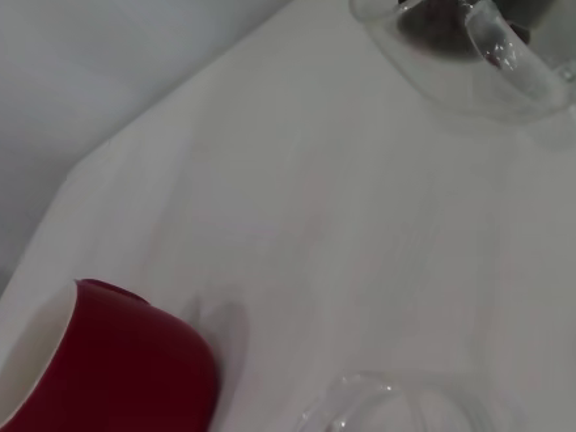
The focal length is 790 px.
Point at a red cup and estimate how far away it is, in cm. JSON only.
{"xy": [100, 360], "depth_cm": 33.9}
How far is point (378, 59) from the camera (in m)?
0.454
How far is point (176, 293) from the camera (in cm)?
50.4
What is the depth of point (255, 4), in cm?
70.2
